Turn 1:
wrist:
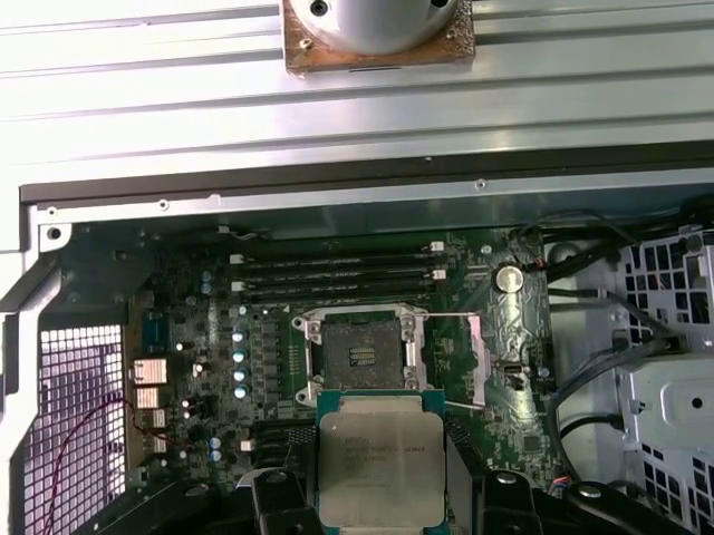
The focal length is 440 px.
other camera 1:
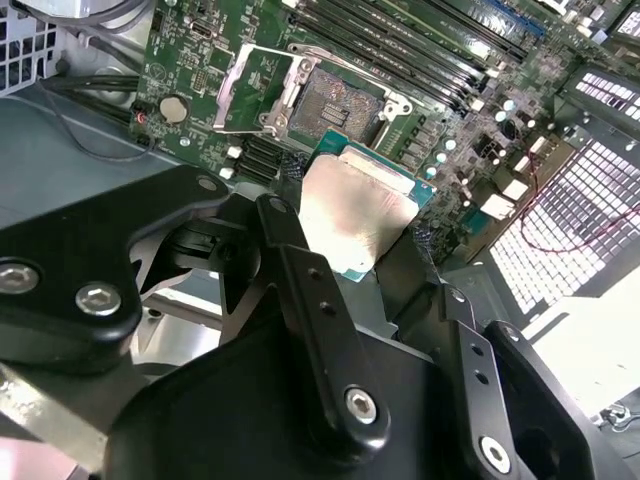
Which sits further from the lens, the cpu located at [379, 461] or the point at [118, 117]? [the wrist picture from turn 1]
the point at [118, 117]
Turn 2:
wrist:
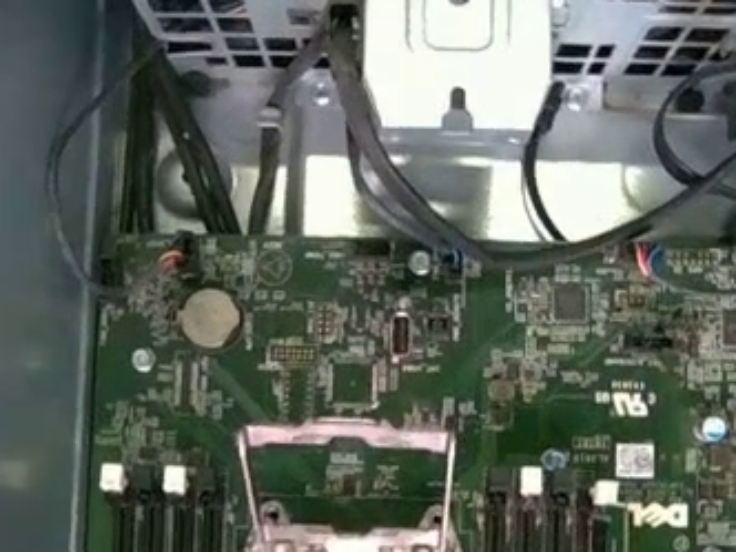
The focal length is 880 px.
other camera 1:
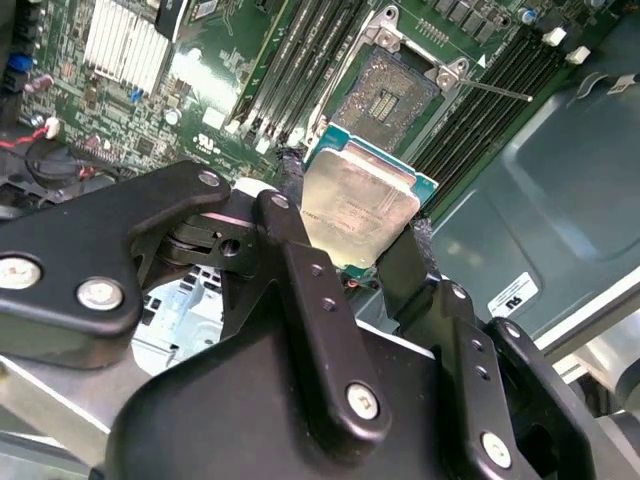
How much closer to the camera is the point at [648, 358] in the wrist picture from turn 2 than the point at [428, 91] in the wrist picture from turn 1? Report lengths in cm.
7.0 centimeters
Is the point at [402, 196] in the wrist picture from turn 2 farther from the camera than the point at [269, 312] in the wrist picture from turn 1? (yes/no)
no
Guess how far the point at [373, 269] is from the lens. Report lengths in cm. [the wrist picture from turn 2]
around 30.7 centimeters
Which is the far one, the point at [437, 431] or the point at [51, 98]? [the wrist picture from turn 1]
the point at [51, 98]
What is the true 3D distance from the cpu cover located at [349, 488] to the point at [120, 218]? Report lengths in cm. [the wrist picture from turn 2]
around 12.9 centimeters
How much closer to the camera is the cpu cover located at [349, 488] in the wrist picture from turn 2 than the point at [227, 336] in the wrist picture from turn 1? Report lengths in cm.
4.4 centimeters
